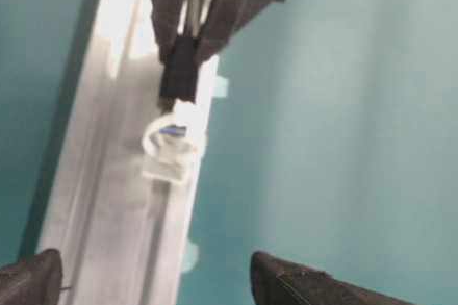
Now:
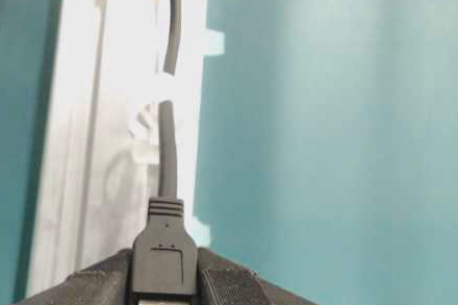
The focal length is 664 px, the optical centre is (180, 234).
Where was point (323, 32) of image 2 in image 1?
[317, 93]
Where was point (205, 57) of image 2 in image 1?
[213, 99]
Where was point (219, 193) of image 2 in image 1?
[211, 218]
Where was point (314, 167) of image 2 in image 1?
[298, 208]
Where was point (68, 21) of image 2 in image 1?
[97, 45]
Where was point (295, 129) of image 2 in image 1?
[284, 172]
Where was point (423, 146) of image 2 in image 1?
[393, 204]
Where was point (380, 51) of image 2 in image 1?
[364, 117]
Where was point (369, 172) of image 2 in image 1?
[345, 219]
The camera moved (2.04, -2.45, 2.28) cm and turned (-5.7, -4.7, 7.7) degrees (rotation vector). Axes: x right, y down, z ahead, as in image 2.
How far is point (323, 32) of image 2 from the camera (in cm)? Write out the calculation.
In image 1: (317, 93)
Lens distortion: small
Without the rotation = (317, 93) rotated by (5.7, 4.7, -7.7) degrees = (354, -3)
Disparity in y = -3 - 32 = -35 px
Pixels from centre = -3 - 234 = -237 px
Depth = (focal length * move down - pixels from centre * move ahead) / disparity = (664 * (-2.45) - (-237) * 2.28) / (-35) = (-1626.8 - (-540.36)) / (-35) = -1086.44 / (-35) = 31.0 cm
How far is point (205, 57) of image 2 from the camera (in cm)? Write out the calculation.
In image 1: (213, 99)
Lens distortion: small
Without the rotation = (213, 99) rotated by (5.7, 4.7, -7.7) degrees = (246, 21)
Disparity in x = 246 - 205 = 41 px
Pixels from centre = 246 - 180 = 66 px
Depth = (focal length * move right - pixels from centre * move ahead) / disparity = (664 * 2.04 - 66 * 2.28) / 41 = (1354.56 - 150.48) / 41 = 1204.08 / 41 = 29.4 cm
